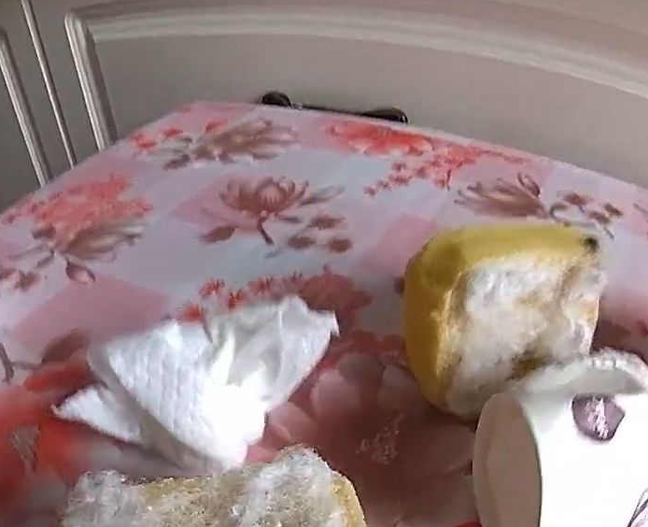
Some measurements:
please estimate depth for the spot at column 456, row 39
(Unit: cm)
about 38.3 cm
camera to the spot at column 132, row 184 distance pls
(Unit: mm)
about 351 mm
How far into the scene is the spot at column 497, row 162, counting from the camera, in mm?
about 356 mm
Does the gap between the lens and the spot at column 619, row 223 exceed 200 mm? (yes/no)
yes
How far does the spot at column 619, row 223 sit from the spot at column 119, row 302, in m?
about 0.266 m
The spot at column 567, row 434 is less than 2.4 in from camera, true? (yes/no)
no
